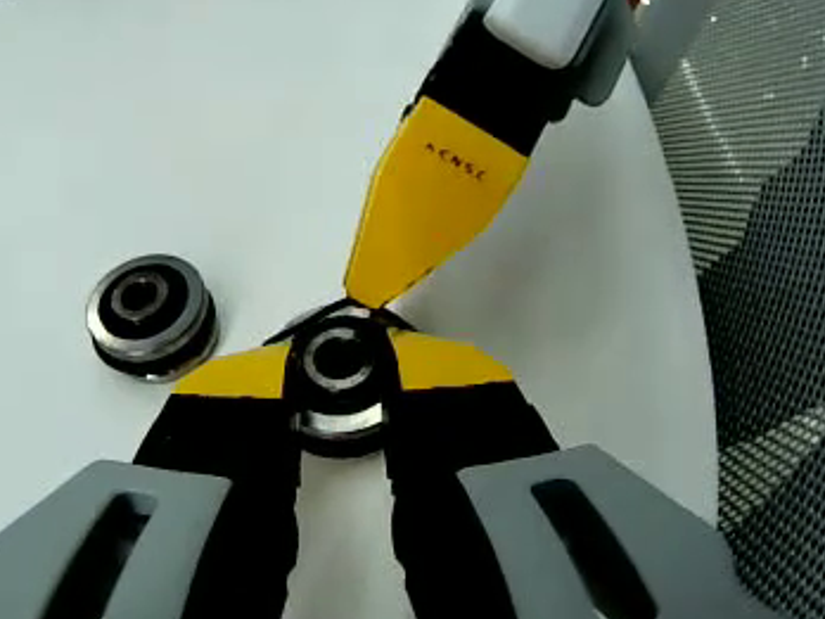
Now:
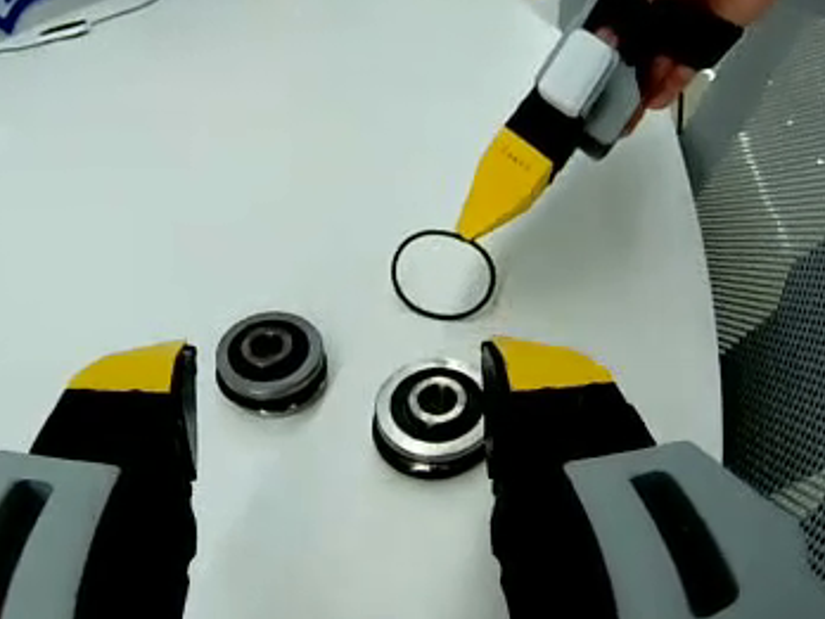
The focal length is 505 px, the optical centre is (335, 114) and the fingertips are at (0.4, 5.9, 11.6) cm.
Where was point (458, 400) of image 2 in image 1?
[363, 361]
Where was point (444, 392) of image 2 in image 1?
[347, 349]
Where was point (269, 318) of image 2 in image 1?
[145, 263]
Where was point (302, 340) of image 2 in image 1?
[180, 286]
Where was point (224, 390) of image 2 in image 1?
[98, 352]
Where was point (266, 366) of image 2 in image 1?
[140, 320]
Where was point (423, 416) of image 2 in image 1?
[321, 381]
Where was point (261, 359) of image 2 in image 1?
[134, 312]
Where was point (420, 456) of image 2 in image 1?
[322, 431]
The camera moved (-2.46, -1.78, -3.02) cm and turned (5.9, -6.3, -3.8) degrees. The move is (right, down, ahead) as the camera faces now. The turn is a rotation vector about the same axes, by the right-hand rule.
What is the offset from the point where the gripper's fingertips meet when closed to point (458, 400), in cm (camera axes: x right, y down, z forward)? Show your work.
In image 1: (363, 361)
Lens distortion: too large to triangulate
Depth by eye ~ 14.4 cm
Right of the camera ~ 4.0 cm
Down from the camera ~ 9.4 cm
From the fingertips = (right, down, depth) - fingertips = (4.0, 9.4, 14.4) - (0.4, 5.9, 11.6) = (3.6, 3.5, 2.8) cm
Would closing now pinch that exact spot? no
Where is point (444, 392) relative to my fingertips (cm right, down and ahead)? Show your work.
In image 1: (347, 349)
Lens distortion: too large to triangulate
Depth by eye ~ 14.8 cm
Right of the camera ~ 3.6 cm
Down from the camera ~ 9.3 cm
From the fingertips = (right, down, depth) - fingertips = (3.6, 9.3, 14.8) - (0.4, 5.9, 11.6) = (3.2, 3.4, 3.2) cm
Would closing now pinch that exact spot? no
